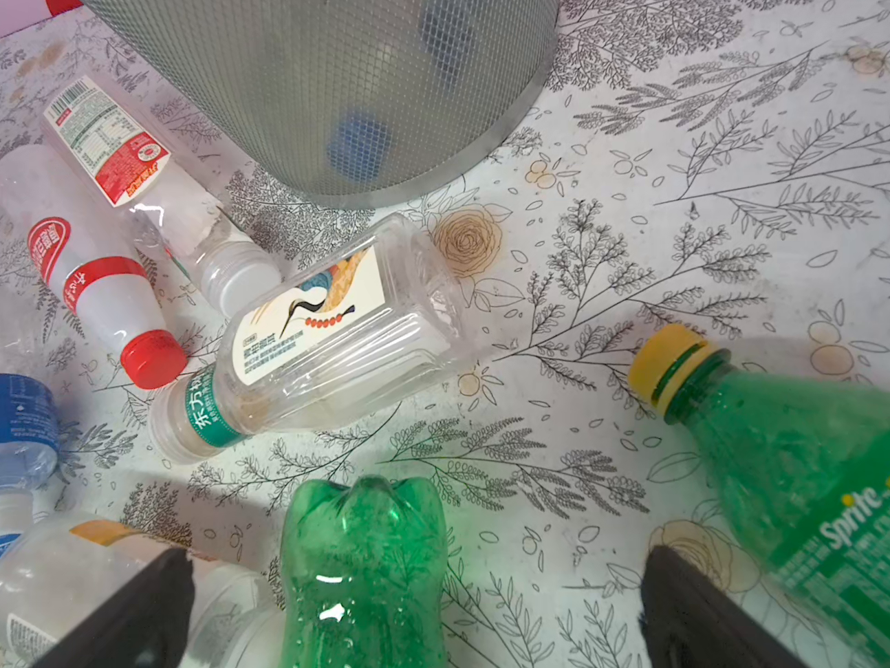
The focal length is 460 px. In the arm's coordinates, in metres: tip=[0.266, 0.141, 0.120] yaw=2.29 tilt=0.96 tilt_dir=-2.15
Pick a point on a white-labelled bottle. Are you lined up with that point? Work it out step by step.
White-labelled bottle: at (83, 256)
Spot straight below the gripper: (509, 560)
Error right in the image: about -0.233 m
Error up in the image: about 0.156 m
Image right, in the arm's axes = (cos(yaw), sin(yaw)) = (cos(2.29), sin(2.29)) = (-0.659, 0.752)
Image up, in the arm's axes = (-sin(yaw), cos(yaw)) = (-0.752, -0.659)
Move = error right * image right + error up * image up = -0.233 * (-0.659, 0.752) + 0.156 * (-0.752, -0.659) = (0.036, -0.278) m
Target = tip + move = (0.266, 0.141) + (0.036, -0.278) = (0.302, -0.137) m
Distance to move = sqrt(0.036^2 + (-0.278)^2) = 0.280 m
Lined up (within 0.02 m)? 0.280 >= 0.02, so no
